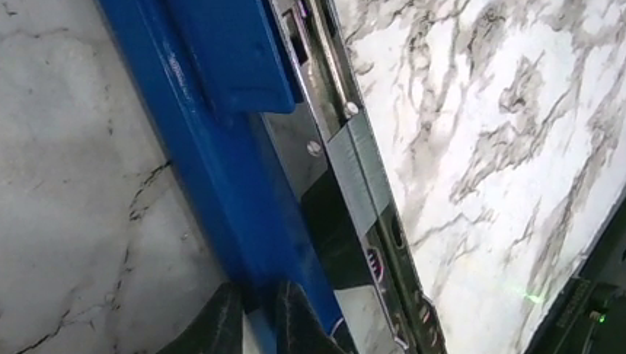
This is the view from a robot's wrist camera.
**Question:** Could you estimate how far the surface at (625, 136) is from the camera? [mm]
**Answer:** Close to 340 millimetres.

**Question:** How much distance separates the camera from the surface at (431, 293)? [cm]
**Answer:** Depth: 22.3 centimetres.

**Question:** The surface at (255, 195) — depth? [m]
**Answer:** Roughly 0.134 metres from the viewpoint.

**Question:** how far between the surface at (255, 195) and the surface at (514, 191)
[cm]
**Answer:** It comes to 15.3 centimetres.

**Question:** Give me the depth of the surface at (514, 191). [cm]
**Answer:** 25.6 centimetres or so.

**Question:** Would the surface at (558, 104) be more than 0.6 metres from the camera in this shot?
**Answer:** no

